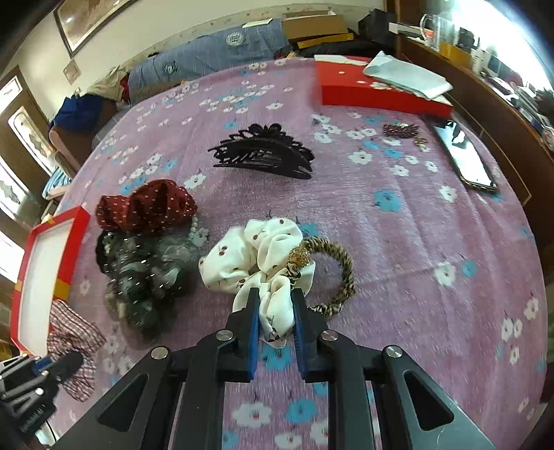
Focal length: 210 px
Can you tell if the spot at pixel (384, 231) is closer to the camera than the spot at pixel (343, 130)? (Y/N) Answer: Y.
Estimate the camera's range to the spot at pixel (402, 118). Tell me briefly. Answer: About 24.1 centimeters from the camera.
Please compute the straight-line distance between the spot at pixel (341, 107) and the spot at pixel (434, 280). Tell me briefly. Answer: About 27.1 centimeters, straight-line.
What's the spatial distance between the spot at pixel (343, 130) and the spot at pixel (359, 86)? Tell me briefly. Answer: roughly 9.6 centimeters
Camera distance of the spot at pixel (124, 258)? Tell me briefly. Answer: Roughly 14.5 centimeters from the viewpoint.
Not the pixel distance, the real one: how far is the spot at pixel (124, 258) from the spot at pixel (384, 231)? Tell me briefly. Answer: Around 22.1 centimeters.
